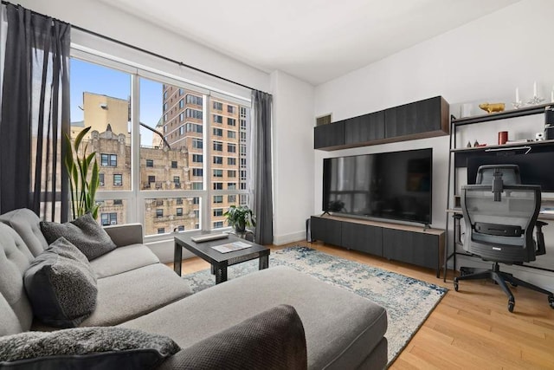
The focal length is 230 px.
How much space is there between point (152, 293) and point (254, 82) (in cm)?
339

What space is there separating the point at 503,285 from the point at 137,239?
10.9 ft

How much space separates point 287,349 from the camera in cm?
59

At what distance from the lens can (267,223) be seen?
149 inches

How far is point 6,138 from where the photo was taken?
197 centimetres

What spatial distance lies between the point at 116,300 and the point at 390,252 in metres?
2.87

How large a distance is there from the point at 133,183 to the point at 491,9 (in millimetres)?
4474

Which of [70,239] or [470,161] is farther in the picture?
[470,161]

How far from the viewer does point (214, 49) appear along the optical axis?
3.32 meters

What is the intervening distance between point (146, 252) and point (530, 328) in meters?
2.94

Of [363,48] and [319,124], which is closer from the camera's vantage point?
[363,48]

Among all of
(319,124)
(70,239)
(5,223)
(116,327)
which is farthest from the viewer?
(319,124)

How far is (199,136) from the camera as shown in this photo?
136 inches

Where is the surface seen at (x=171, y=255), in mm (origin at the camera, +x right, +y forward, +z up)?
(-1374, 3066, -916)

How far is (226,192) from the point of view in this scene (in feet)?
12.1

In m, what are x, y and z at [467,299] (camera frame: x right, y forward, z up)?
(1.69, 2.08, -1.01)

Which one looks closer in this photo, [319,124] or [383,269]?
[383,269]

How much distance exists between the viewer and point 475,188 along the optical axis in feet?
6.92

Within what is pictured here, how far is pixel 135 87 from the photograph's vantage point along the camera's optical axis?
2.88 metres

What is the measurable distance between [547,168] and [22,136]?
4.74m

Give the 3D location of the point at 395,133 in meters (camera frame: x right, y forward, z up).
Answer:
(1.52, 3.02, 0.66)

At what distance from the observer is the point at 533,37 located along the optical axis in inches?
92.1

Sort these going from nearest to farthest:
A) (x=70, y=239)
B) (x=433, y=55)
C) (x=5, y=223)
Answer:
1. (x=5, y=223)
2. (x=70, y=239)
3. (x=433, y=55)
